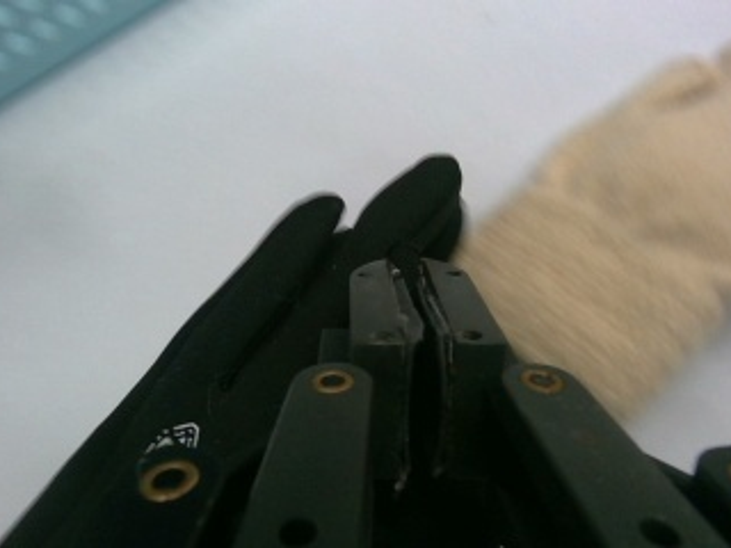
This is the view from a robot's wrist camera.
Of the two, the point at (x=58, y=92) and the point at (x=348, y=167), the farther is the point at (x=58, y=92).
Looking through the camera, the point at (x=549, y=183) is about 6.6 inches away.
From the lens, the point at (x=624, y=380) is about 5.2 inches away.
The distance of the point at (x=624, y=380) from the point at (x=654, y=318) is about 0.8 inches.
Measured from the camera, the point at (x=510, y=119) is 8.7 inches away.
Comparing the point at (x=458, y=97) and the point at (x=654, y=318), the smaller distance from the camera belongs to the point at (x=654, y=318).
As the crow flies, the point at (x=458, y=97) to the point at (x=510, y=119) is 1.1 inches.
